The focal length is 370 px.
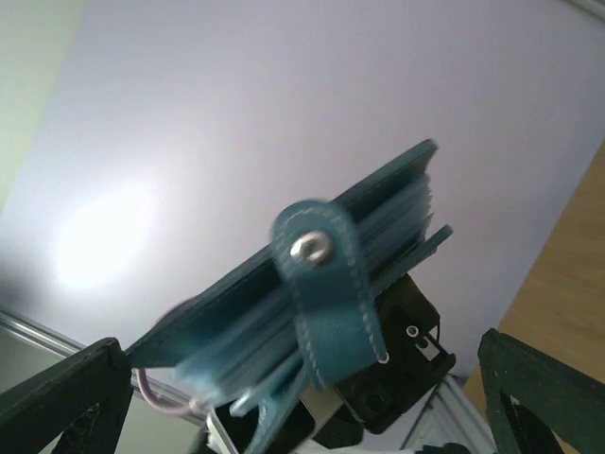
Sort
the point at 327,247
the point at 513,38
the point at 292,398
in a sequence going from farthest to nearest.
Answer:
the point at 513,38, the point at 292,398, the point at 327,247

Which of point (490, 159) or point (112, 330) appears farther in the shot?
point (112, 330)

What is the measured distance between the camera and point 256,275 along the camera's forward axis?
9.8cm

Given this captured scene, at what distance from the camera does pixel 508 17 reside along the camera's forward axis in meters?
0.66

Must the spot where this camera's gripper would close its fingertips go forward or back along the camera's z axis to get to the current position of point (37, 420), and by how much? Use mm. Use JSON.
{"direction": "back", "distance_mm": 33}

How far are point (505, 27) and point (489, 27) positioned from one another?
1.14 inches

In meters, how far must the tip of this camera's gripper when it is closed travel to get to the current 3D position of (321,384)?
0.01

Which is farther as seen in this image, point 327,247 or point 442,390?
point 442,390

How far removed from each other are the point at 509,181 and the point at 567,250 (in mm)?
163

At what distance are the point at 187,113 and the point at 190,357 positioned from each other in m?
0.65

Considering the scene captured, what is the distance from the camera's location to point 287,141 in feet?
2.25

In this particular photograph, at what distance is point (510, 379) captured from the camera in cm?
8.0

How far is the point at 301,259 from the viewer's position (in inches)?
3.63

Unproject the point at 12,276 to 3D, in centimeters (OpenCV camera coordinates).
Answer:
(-57.4, 9.5, 72.0)

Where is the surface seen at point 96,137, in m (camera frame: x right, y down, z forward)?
(-0.387, -0.170, 0.686)

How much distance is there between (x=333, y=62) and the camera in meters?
0.67

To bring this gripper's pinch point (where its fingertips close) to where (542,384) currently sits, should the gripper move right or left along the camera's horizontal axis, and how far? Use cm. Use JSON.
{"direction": "right", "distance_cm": 4.5}

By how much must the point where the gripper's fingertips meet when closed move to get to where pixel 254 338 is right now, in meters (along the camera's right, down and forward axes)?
(-0.014, -0.002, 0.010)

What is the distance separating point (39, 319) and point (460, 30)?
38.51 inches

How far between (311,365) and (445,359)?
0.439 ft

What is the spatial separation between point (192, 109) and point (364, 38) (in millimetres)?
339

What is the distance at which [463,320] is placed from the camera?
714mm

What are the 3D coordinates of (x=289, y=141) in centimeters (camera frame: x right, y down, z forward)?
(-2.6, -16.1, 68.4)

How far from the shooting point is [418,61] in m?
0.67

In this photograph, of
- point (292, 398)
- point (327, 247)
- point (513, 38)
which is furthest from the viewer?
point (513, 38)

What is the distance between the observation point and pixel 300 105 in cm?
67.8

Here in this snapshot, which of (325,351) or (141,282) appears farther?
(141,282)
